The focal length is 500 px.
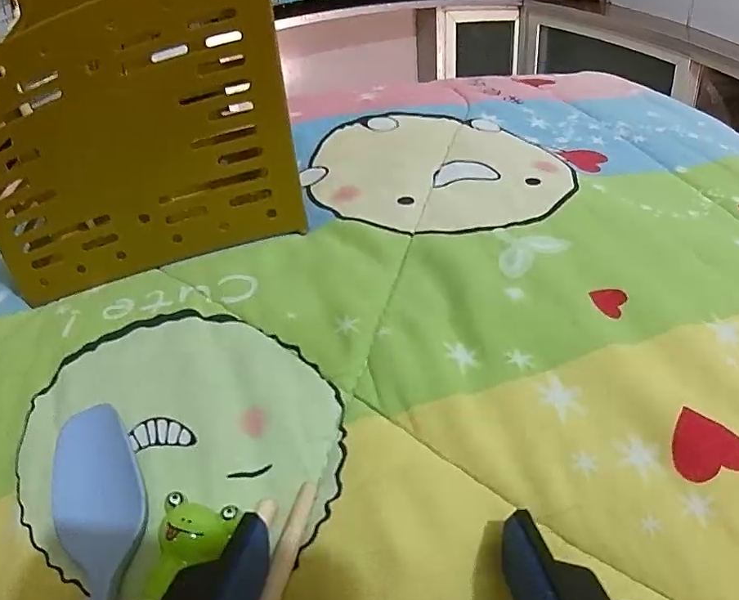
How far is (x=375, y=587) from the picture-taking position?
0.341 feet

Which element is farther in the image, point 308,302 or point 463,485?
point 308,302

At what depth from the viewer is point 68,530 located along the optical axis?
11.4cm

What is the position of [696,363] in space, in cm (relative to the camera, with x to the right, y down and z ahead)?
(10.8, 1.7, 14.1)

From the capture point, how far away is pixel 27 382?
165 millimetres

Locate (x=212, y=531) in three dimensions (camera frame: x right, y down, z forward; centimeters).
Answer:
(-4.1, 5.7, 11.4)

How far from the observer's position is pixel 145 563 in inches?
4.36

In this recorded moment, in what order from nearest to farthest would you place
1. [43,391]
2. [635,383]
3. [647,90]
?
[635,383]
[43,391]
[647,90]

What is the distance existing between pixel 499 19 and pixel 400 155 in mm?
1305

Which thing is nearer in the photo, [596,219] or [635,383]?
[635,383]

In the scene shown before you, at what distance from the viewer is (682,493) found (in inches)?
4.31

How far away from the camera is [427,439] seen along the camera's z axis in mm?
135

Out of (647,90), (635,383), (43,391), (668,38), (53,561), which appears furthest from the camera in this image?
(668,38)

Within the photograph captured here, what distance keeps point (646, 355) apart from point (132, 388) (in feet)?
0.567

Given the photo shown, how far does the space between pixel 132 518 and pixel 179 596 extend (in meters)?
0.052

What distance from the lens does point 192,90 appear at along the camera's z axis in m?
0.183

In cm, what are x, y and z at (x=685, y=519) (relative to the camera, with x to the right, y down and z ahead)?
(8.4, 5.4, 10.4)

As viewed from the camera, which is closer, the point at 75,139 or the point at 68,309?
the point at 75,139

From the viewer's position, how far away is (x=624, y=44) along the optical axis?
3.516 ft

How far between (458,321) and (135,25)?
0.549 feet

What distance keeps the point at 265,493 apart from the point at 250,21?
17.0 centimetres

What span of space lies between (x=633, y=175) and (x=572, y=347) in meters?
0.147

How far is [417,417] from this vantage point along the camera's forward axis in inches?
5.60
